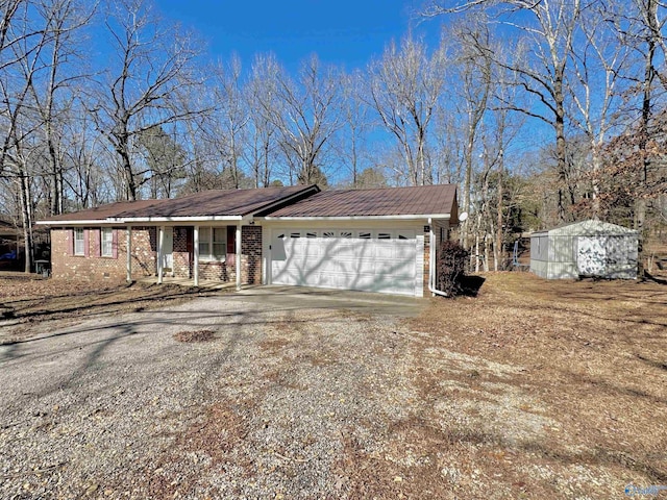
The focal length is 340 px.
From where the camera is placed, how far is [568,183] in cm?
1410

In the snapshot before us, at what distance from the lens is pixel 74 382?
4.01 m

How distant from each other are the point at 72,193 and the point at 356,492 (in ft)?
115

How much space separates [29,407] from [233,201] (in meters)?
9.83

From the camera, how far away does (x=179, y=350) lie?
5.17 m

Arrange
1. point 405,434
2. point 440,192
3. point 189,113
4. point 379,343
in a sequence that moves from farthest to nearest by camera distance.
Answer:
point 189,113 > point 440,192 > point 379,343 > point 405,434

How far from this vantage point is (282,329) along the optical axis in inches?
251

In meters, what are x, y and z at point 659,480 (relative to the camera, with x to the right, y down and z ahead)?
(2.28, 1.61, 2.41)

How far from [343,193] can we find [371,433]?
443 inches

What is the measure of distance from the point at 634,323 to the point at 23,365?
35.5ft

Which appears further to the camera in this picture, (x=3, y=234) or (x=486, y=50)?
(x=3, y=234)

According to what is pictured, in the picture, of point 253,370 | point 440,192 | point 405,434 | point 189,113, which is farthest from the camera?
point 189,113

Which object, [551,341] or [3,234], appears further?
[3,234]

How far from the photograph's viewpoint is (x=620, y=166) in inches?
385

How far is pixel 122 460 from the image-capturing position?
261 centimetres

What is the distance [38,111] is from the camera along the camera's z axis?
32.0 feet

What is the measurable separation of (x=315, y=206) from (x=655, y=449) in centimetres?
970

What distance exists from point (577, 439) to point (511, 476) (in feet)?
3.12

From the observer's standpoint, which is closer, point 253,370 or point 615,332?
point 253,370

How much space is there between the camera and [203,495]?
7.44 feet

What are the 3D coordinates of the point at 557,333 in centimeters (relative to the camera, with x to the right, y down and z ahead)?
(413, 155, 635)

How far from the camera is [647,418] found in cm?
331

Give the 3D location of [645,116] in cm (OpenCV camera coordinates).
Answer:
(899, -386, 991)
